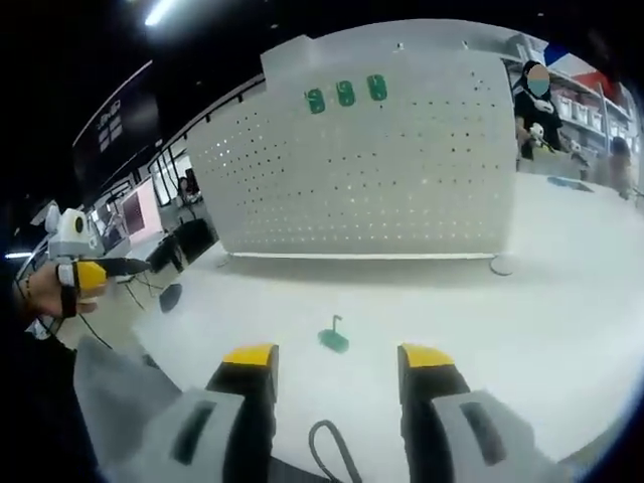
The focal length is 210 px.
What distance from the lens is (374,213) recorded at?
0.374 m

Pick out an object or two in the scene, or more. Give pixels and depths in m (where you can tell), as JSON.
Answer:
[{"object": "mounting plate", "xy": [372, 171], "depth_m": 0.333}, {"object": "hook assembly", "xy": [333, 339], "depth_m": 0.276}, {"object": "black cable", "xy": [344, 450]}]

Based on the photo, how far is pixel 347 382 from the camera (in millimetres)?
217

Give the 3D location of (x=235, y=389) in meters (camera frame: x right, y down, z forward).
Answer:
(-0.035, 0.050, 0.056)

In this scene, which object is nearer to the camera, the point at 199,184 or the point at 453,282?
the point at 453,282

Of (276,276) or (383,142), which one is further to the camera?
(276,276)

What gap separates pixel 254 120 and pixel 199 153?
20.4 centimetres

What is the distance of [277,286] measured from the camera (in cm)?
41.5

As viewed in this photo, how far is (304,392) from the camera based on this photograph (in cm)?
21.2

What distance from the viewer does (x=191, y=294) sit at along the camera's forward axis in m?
0.450

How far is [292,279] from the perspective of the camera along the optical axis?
1.401ft

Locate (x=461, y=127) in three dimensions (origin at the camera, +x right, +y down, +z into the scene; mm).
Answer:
(190, -181, 243)

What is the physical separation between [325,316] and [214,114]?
494.1 centimetres

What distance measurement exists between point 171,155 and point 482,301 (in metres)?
6.708

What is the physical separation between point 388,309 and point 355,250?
0.158m

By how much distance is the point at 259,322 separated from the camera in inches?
13.18

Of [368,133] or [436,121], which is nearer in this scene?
[436,121]

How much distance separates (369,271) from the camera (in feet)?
1.299
